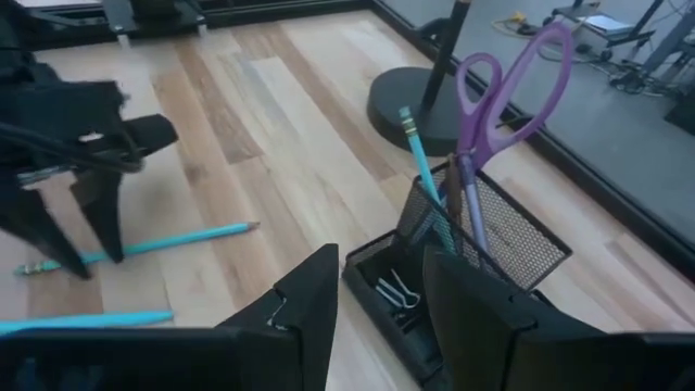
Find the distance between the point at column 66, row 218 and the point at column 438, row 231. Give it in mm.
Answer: 316 mm.
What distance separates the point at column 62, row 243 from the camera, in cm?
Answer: 23.8 cm.
